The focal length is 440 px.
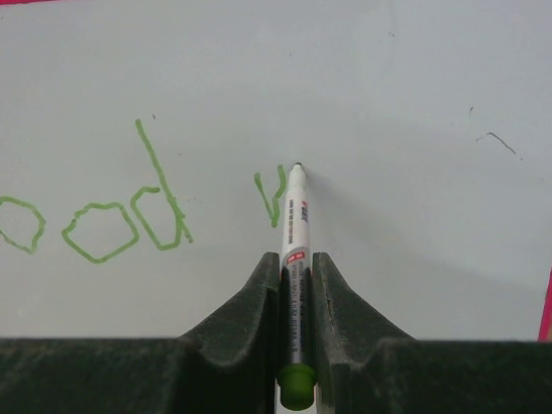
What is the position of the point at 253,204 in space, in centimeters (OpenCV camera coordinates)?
(-1.1, -0.1, 22.9)

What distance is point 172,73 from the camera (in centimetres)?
20.5

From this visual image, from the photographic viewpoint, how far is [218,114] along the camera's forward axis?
0.212m

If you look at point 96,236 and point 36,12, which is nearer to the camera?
point 36,12

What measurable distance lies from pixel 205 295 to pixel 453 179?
0.150 meters

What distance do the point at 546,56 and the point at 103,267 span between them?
9.80 inches

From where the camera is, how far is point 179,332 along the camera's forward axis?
263mm

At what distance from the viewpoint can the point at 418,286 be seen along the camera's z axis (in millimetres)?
246

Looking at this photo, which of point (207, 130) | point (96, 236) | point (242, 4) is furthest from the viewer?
point (96, 236)

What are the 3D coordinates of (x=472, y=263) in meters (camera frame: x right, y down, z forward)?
(0.111, 0.031, 0.239)

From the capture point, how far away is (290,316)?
0.114m

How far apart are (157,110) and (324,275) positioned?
5.25 inches

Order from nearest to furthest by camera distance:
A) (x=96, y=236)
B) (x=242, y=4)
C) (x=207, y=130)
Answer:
1. (x=242, y=4)
2. (x=207, y=130)
3. (x=96, y=236)

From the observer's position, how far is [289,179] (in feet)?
0.732

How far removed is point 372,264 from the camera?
0.790ft

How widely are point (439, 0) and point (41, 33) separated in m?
0.176

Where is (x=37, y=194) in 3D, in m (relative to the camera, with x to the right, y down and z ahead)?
(-0.122, -0.006, 0.231)

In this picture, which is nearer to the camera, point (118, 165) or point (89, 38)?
point (89, 38)

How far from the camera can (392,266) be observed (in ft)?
0.790

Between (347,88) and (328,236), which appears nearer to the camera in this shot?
(347,88)

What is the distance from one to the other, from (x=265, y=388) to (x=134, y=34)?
0.173 meters

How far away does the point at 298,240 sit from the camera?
157 millimetres

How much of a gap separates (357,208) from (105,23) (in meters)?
0.146
